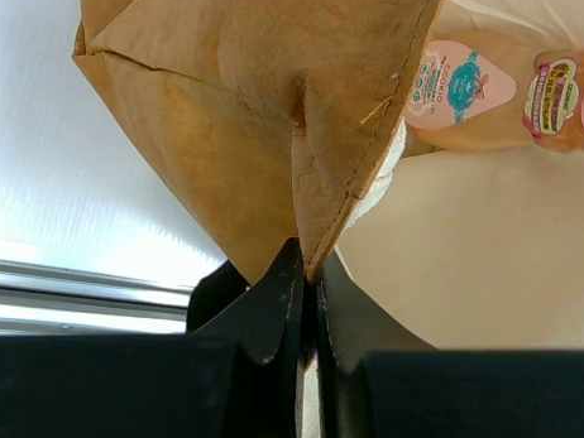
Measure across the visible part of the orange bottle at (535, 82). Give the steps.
Physical size ≈ 6.4 cm
Edge pixels: (534, 141), (536, 45)
Size in pixels = √((536 − 534)² + (141 − 45)²) = 96 px
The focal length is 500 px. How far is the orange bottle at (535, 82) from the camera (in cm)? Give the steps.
Distance from the camera = focal length × physical size ÷ size in pixels = 500 × 6.4 ÷ 96 = 33.3 cm
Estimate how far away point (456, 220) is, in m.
0.336
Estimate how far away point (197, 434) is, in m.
0.030
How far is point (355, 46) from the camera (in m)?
0.106
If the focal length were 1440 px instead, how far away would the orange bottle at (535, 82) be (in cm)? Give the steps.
Distance from the camera = focal length × physical size ÷ size in pixels = 1440 × 6.4 ÷ 96 = 96.0 cm
